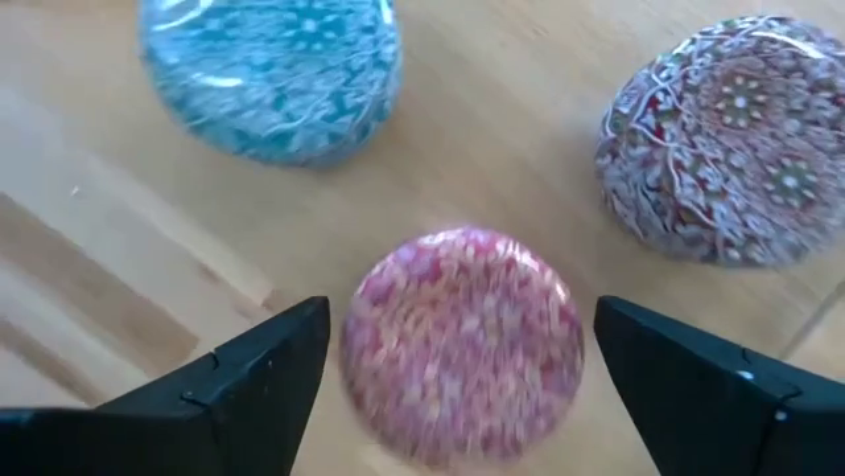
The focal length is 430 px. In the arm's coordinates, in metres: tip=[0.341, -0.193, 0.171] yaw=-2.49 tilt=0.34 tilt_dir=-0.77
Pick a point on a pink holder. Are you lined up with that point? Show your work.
Pink holder: pixel (462, 339)
Going straight down, the gripper lands at: (472, 312)
Error right in the image: about -0.002 m
Error up in the image: about -0.006 m
Image right, in the arm's axes = (cos(yaw), sin(yaw)) = (cos(-2.49), sin(-2.49)) = (-0.795, -0.606)
Image up, in the arm's axes = (-sin(yaw), cos(yaw)) = (0.606, -0.795)
Move = error right * image right + error up * image up = -0.002 * (-0.795, -0.606) + (-0.006) * (0.606, -0.795) = (-0.002, 0.006) m
New position = tip + move = (0.341, -0.193) + (-0.002, 0.006) = (0.339, -0.187) m
Distance to move = sqrt((-0.002)^2 + 0.006^2) = 0.006 m
Lined up (within 0.02 m)? 0.006 < 0.02, so yes
